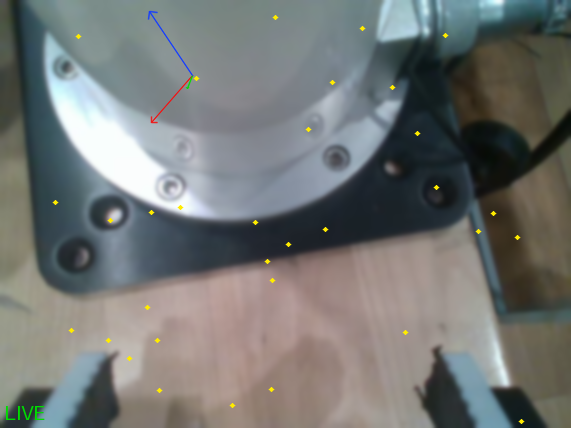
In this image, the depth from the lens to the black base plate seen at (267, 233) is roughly 18.2 centimeters.
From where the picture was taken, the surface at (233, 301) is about 18.2 centimeters away.
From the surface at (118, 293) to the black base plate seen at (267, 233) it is 5.3 centimeters.
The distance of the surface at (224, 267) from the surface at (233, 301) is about 1.2 centimeters.
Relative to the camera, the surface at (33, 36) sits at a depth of 19.2 centimeters.
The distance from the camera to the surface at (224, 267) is 18.0 centimeters.
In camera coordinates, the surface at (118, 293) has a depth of 18.1 centimeters.
